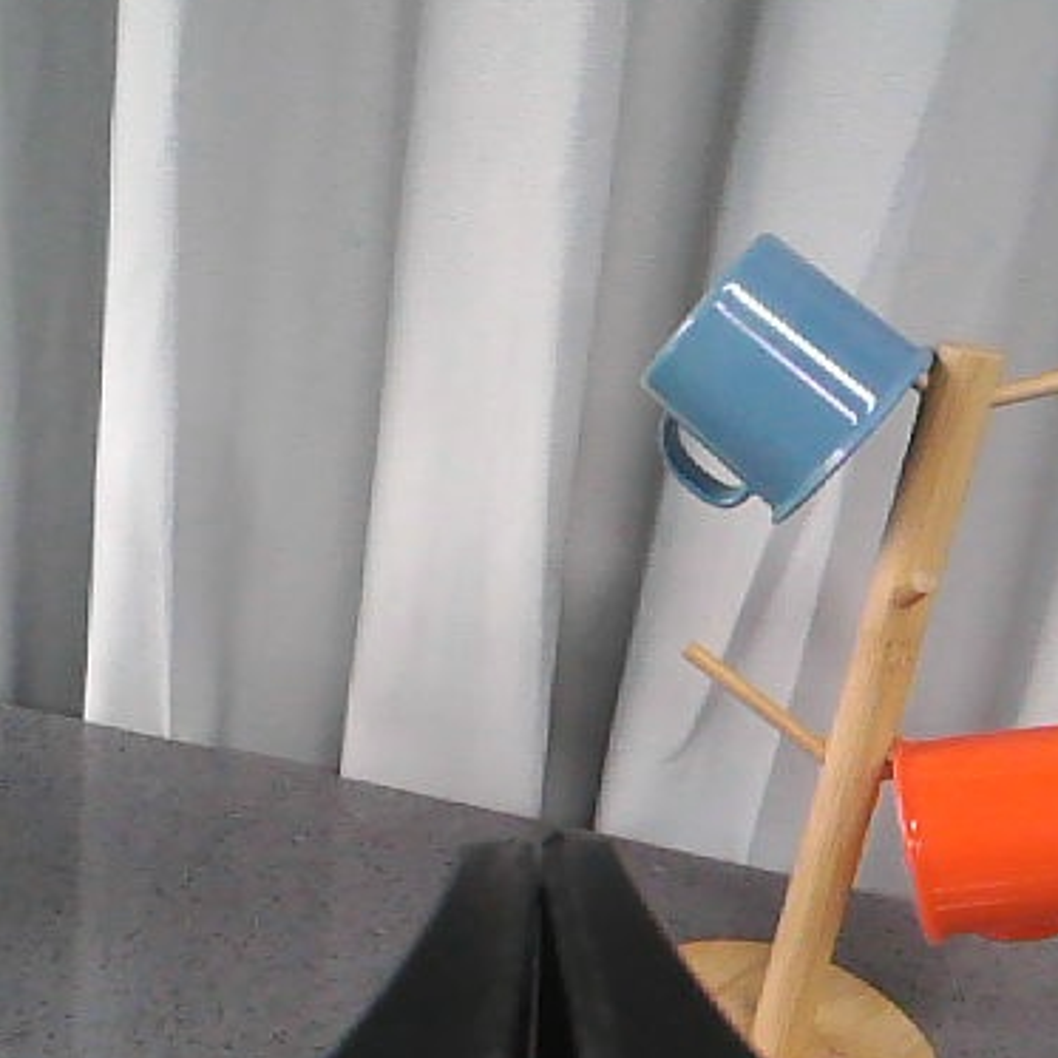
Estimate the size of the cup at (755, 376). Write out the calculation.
Real span ≈ 6.6 cm
Opposite edges: (688, 321), (850, 454)
Span in the image = √((850 - 688)² + (454 - 321)²) = 210 px
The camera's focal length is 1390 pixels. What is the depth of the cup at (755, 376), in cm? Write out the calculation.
Depth = focal length × real span / span in the image = 1390 × 6.6 / 210 = 43.7 cm
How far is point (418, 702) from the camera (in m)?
0.696
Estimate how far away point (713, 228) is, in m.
0.600
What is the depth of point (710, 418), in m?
0.450
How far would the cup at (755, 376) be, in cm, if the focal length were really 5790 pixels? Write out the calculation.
Depth = focal length × real span / span in the image = 5790 × 6.6 / 210 = 182.0 cm
